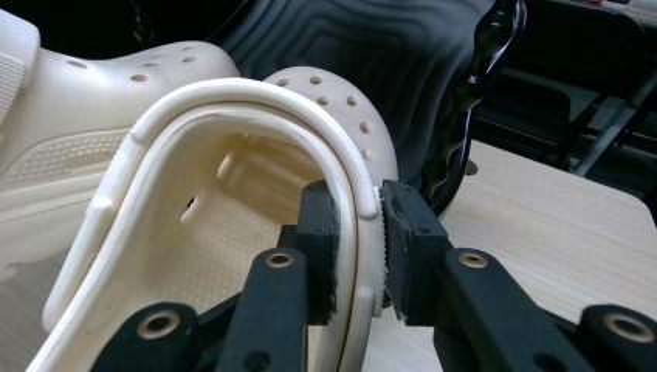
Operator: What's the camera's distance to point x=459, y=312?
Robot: 63 mm.
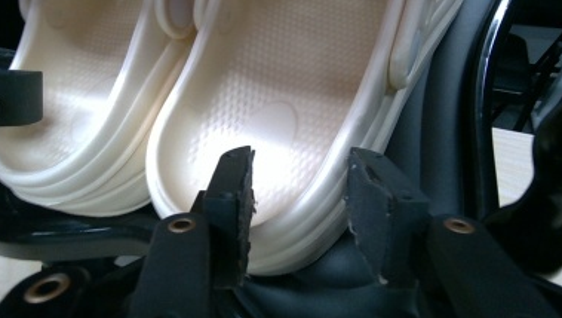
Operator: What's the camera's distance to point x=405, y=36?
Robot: 116 mm.
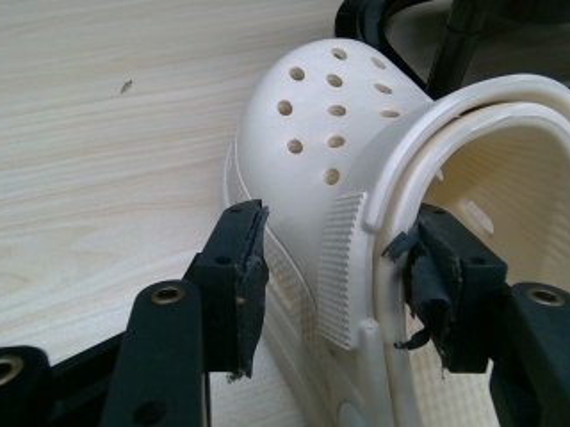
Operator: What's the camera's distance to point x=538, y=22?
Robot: 152 mm.
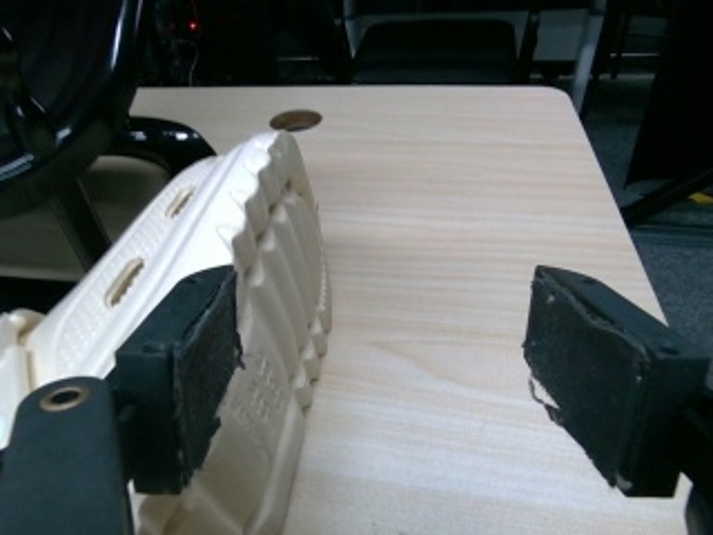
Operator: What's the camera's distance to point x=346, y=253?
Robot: 302 mm.
